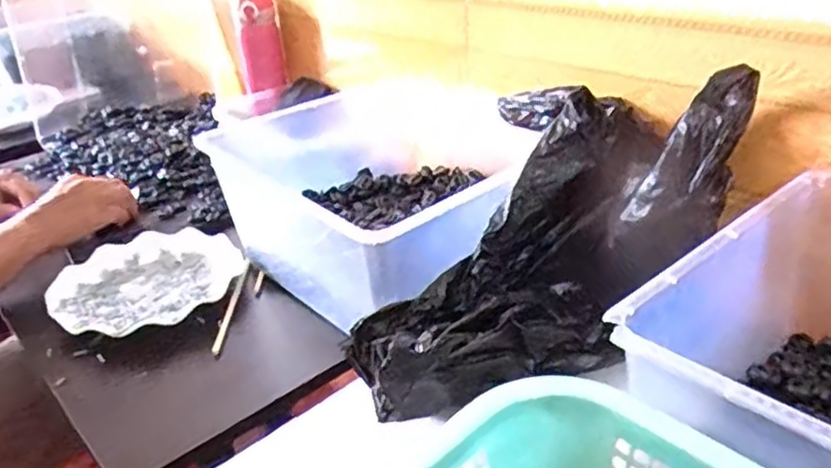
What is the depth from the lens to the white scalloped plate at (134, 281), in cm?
69.6
